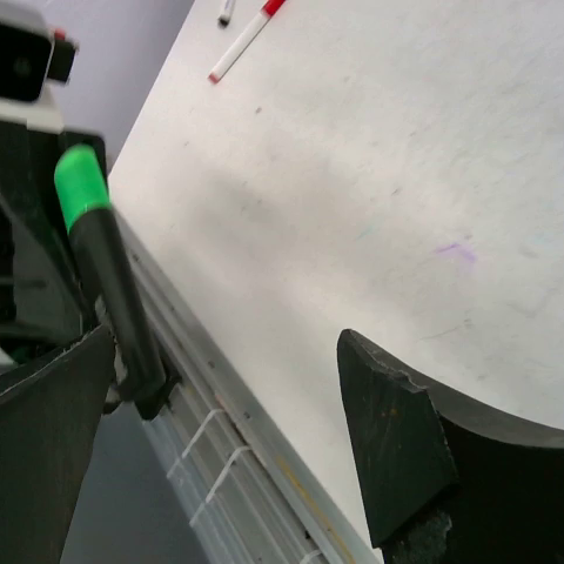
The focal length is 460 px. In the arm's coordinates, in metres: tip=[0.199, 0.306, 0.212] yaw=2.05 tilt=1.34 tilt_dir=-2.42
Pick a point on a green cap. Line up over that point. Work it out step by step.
Green cap: at (80, 181)
Going straight down, the gripper lands at: (461, 396)
Error right in the image ≈ -0.052 m
Error up in the image ≈ 0.067 m
Image right, in the arm's axes = (cos(yaw), sin(yaw)) = (cos(2.05), sin(2.05)) = (-0.461, 0.887)
Image up, in the arm's axes = (-sin(yaw), cos(yaw)) = (-0.887, -0.461)
Move = error right · image right + error up · image up = -0.052 · (-0.461, 0.887) + 0.067 · (-0.887, -0.461) = (-0.035, -0.077) m
Target = tip + move = (0.199, 0.306) + (-0.035, -0.077) = (0.164, 0.229) m
Distance to move = √((-0.035)² + (-0.077)²) = 0.085 m
Already lined up (within 0.02 m)? 0.085 ≥ 0.02, so no
